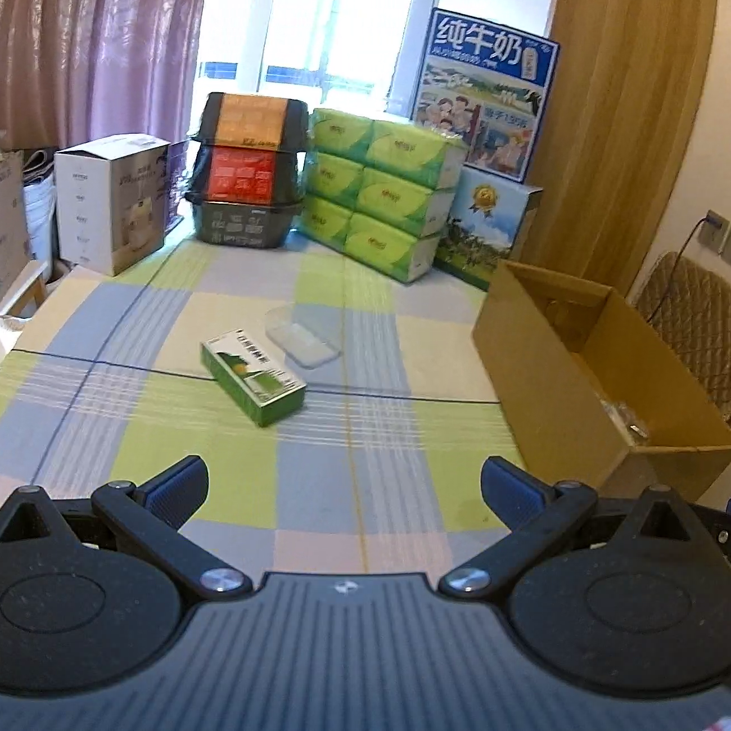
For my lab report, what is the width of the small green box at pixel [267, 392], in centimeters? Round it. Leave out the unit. 6
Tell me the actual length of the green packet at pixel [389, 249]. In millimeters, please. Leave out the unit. 151
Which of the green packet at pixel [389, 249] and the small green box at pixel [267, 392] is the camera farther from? green packet
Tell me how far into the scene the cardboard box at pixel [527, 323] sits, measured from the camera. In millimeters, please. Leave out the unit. 436
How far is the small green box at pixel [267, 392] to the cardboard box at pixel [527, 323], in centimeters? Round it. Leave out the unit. 29
